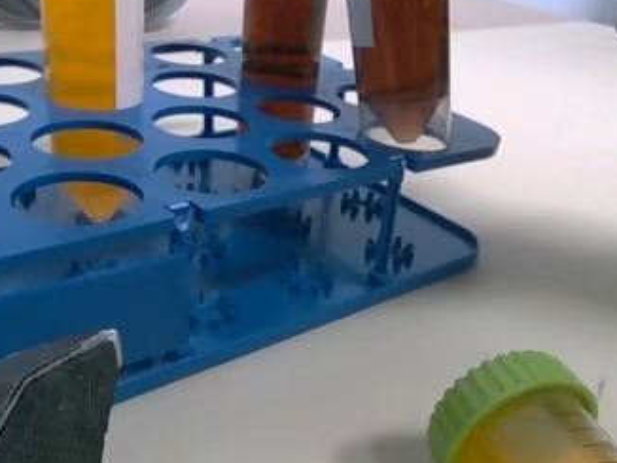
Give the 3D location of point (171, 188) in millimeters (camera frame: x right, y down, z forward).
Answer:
(-33, -10, 183)

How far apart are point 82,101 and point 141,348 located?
0.280ft

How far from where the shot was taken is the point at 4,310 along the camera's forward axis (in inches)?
6.15

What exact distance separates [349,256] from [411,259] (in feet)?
0.068

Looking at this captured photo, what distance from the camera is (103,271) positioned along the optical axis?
169 mm

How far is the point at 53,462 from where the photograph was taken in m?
0.076

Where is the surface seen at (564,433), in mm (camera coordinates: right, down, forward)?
(50, 40, 144)

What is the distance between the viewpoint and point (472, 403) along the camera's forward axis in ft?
0.496

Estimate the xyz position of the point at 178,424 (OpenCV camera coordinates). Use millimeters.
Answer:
(-31, 46, 176)

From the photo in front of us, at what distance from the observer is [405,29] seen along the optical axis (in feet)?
0.697

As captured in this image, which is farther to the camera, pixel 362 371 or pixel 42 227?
pixel 362 371

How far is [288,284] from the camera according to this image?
0.756 feet

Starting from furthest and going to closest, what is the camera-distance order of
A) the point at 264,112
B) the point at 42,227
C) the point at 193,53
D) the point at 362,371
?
the point at 193,53, the point at 264,112, the point at 362,371, the point at 42,227

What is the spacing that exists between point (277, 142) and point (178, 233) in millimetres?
60

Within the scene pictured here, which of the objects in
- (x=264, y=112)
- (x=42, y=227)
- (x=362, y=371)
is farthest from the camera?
(x=264, y=112)

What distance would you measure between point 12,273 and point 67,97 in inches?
3.44

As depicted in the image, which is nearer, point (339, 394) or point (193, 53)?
point (339, 394)

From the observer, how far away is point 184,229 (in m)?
0.173

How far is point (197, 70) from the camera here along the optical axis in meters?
0.279

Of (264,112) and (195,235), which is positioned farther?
(264,112)

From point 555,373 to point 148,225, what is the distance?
0.303 ft

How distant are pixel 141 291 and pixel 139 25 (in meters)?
0.093

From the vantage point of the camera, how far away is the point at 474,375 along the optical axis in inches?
6.13
